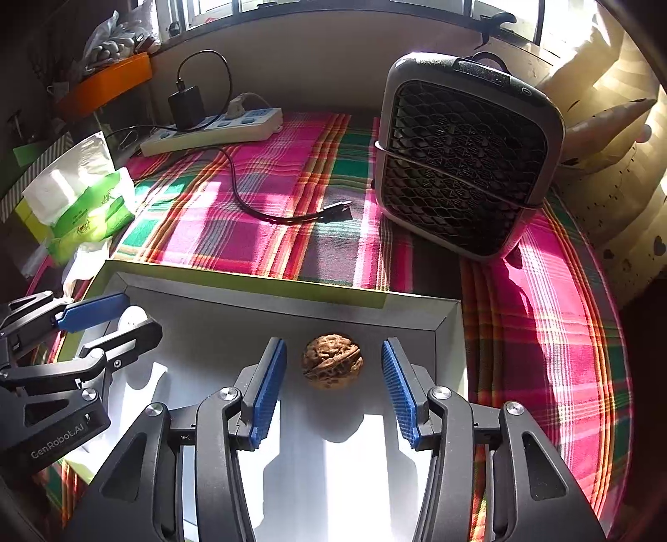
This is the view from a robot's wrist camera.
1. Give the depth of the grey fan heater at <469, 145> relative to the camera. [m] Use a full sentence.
The depth of the grey fan heater at <469, 145> is 0.115 m.
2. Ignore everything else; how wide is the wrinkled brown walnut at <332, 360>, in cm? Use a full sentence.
The physical width of the wrinkled brown walnut at <332, 360> comes out to 2.9 cm.
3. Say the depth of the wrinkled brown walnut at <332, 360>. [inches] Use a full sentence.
The z-distance from the camera to the wrinkled brown walnut at <332, 360> is 4.4 in.
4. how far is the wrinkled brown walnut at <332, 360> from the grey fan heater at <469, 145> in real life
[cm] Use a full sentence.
The real-world distance between the grey fan heater at <469, 145> and the wrinkled brown walnut at <332, 360> is approximately 13.6 cm.
